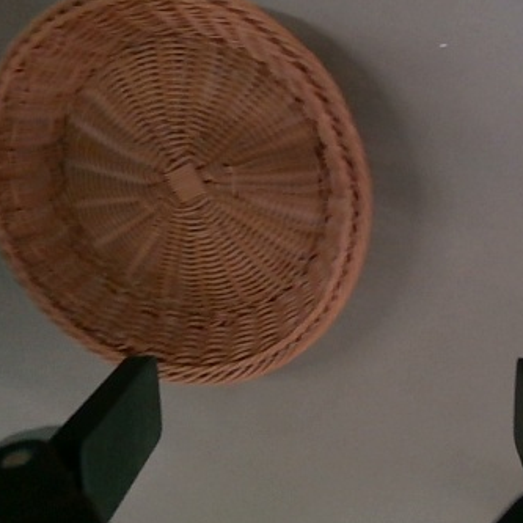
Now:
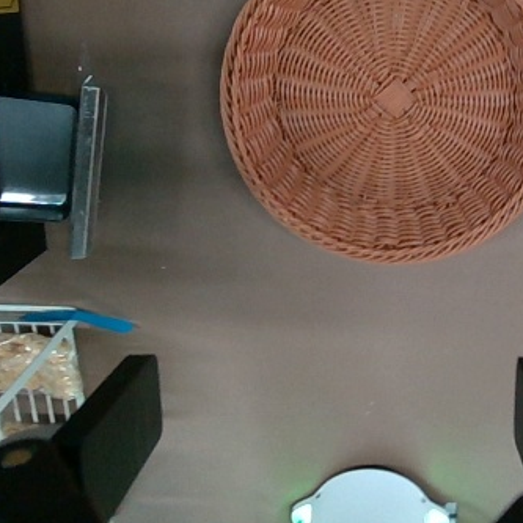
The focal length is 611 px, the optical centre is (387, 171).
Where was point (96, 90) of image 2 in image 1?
out of view
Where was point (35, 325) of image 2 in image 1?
out of view
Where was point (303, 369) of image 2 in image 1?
hidden
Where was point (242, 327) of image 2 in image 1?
out of view
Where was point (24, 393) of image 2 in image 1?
out of view
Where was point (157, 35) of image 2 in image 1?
out of view
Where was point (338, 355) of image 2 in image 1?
hidden
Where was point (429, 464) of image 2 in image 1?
out of view
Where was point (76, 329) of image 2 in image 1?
out of view
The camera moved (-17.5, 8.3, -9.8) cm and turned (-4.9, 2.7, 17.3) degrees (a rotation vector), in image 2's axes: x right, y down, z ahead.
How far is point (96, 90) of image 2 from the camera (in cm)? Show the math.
In image 1: out of view, so can't triangulate
Depth by eye ≈ 48.7 cm
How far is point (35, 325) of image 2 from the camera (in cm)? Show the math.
In image 1: out of view, so can't triangulate
Depth by eye ≈ 64.8 cm
